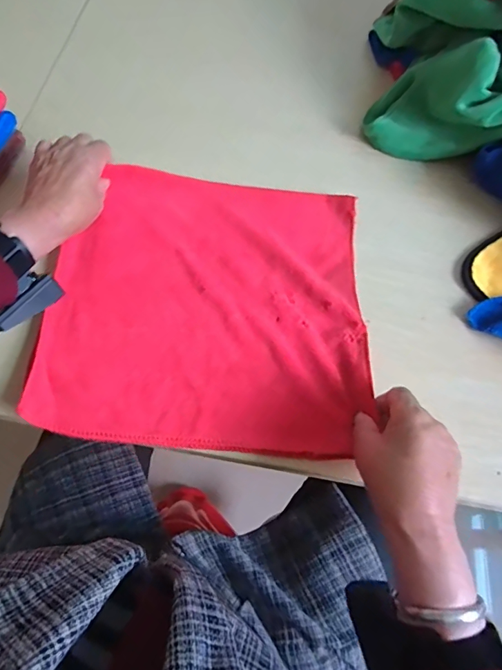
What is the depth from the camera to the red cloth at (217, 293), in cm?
44.3
